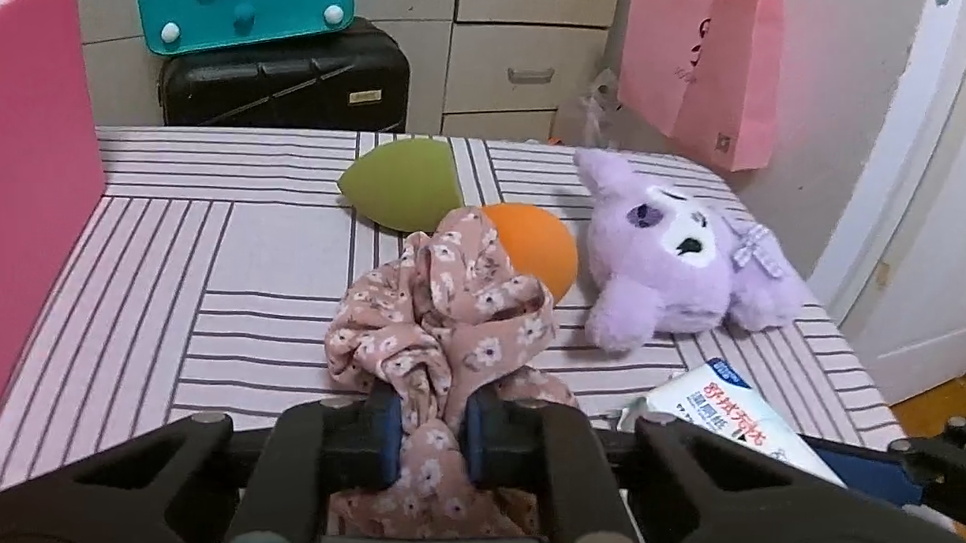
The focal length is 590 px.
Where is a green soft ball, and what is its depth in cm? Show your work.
Pixel: (402, 185)
Edge pixels: (348, 201), (457, 176)
Apparent size = √((457 - 348)² + (201 - 176)²) = 112 px
True size ≈ 4.7 cm
Depth = focal length × true size / apparent size = 590 × 4.7 / 112 = 24.8 cm
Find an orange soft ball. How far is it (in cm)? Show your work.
Pixel: (538, 241)
Edge pixels: (490, 205), (576, 275)
Apparent size = √((576 - 490)² + (275 - 205)²) = 111 px
True size ≈ 4.1 cm
Depth = focal length × true size / apparent size = 590 × 4.1 / 111 = 21.8 cm
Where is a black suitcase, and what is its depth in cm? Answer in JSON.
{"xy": [350, 78], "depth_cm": 78.1}
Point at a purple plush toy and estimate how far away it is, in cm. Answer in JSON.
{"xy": [674, 263], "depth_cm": 20.2}
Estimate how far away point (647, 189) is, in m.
0.23
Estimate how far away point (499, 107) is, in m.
1.16
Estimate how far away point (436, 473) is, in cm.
11.7
